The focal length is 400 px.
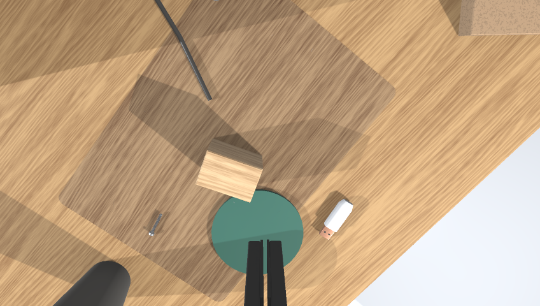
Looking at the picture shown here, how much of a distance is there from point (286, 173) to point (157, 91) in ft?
0.492

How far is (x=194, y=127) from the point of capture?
1.283 feet

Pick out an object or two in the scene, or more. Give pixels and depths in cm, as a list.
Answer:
- block [230,170]: 35.3 cm
- bolt [152,231]: 41.3 cm
- USB stick [336,218]: 41.1 cm
- box [499,17]: 35.2 cm
- coaster [256,225]: 41.6 cm

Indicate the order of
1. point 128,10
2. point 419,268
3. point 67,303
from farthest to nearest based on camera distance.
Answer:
point 419,268 > point 128,10 > point 67,303

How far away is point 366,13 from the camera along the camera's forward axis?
0.370 metres

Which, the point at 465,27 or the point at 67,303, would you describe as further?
the point at 465,27

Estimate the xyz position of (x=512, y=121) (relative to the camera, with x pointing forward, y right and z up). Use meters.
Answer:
(0.401, 0.245, 0.032)

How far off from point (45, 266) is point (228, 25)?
31.8 centimetres

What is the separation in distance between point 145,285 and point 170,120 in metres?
0.187

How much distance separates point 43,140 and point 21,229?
10.1cm

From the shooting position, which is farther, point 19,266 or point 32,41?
point 19,266

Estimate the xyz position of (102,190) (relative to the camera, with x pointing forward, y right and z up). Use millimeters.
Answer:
(404, -171, -38)

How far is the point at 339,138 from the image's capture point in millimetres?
399

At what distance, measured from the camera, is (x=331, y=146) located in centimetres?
40.1

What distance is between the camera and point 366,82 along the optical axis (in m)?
0.386

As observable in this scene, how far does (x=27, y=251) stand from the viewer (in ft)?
1.374

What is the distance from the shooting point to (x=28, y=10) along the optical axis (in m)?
0.359

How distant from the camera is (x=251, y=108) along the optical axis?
0.388m
